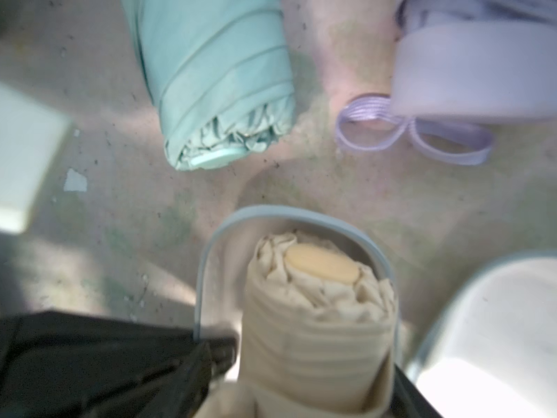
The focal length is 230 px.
### I need to know which of the surface at column 494, row 265 and the surface at column 539, row 75 is farther from the camera.
Options: the surface at column 494, row 265 | the surface at column 539, row 75
the surface at column 494, row 265

### what is distance of the surface at column 315, row 374 to the camera
Options: 0.040 metres | 0.094 metres | 0.061 metres
0.061 metres

### Between the umbrella at column 320, row 326 and the surface at column 431, row 278, what's the distance?
Options: 0.043 metres | 0.077 metres
0.077 metres

